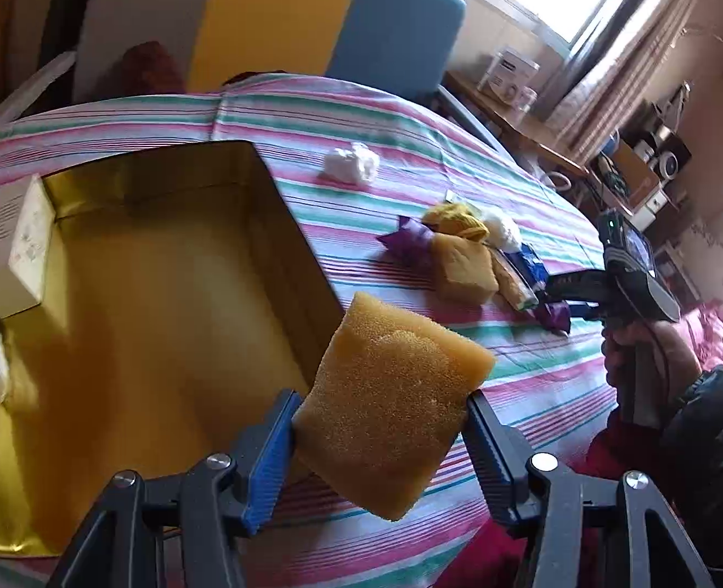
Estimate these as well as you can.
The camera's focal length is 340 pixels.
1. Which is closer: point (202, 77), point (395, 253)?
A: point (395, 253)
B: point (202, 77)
A: point (395, 253)
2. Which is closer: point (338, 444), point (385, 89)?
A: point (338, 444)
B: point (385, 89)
A: point (338, 444)
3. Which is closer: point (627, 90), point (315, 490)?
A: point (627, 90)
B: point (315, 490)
B: point (315, 490)
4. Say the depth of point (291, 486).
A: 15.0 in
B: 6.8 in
B: 6.8 in
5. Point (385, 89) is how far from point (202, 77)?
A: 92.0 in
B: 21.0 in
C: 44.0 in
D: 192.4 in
B: 21.0 in
